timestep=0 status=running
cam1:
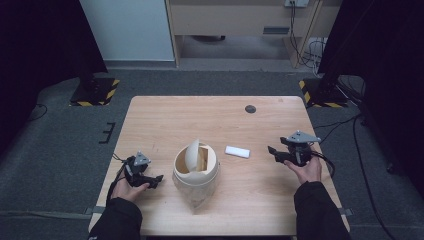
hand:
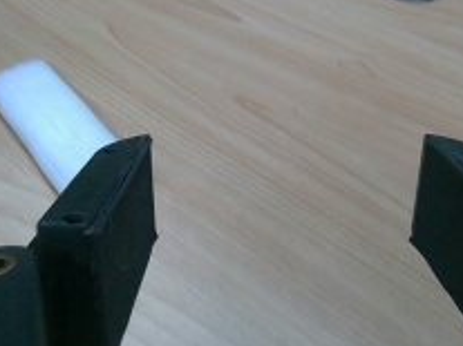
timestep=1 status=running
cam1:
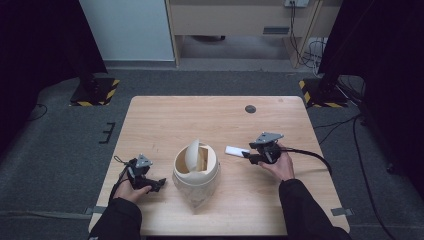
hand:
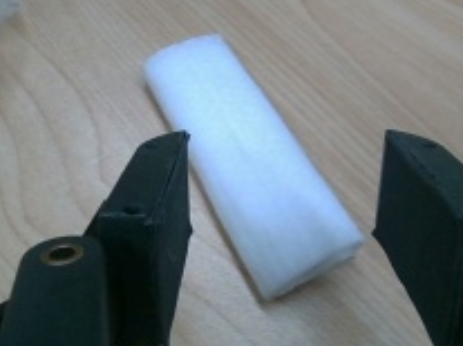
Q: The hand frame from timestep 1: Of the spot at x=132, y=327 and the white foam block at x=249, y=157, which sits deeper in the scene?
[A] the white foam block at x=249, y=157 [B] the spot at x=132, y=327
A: A
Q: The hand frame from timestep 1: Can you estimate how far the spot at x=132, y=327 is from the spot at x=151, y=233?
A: 0.6 inches
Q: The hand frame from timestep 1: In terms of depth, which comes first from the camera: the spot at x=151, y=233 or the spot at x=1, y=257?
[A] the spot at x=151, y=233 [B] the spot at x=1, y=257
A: A
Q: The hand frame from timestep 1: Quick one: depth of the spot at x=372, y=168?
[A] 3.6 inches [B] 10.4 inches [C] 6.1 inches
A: C
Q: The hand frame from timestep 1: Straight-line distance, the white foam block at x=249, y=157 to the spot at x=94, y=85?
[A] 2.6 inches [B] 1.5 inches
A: A
